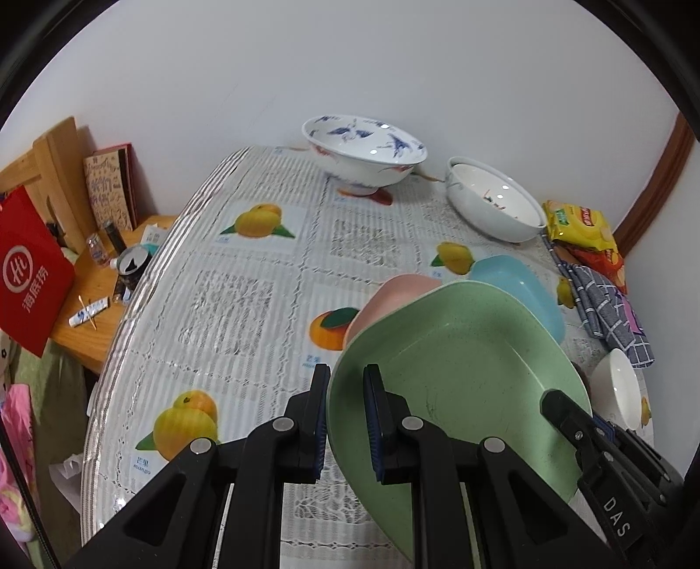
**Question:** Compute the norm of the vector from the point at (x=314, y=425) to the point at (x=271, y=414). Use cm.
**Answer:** About 12.7 centimeters.

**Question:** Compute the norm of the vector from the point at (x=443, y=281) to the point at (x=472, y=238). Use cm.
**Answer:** About 12.8 centimeters.

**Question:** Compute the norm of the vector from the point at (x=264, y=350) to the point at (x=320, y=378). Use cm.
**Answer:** About 12.7 centimeters.

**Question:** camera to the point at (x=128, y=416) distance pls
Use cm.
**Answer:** Around 15.4 centimeters.

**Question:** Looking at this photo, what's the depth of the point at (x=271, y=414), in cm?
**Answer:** It's roughly 18.8 centimeters from the lens.

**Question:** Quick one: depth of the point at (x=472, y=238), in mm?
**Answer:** About 369 millimeters.

